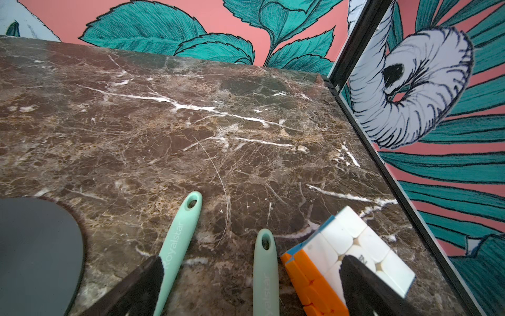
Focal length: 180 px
1. does the tool need to go right to center on the inner grey skimmer at (178, 240)
No
2. Sideways distance, fingertips to the green utensil handle at (264, 276)?
0.4 inches right
3. What left-right shift would put the TCP in line with the puzzle cube at (355, 238)?
2.9 inches right
4. Estimate depth: the green utensil handle at (264, 276).
About 5.6 inches
5. How far does the TCP still need to travel forward to reach the level of the puzzle cube at (355, 238)?
About 1.1 inches
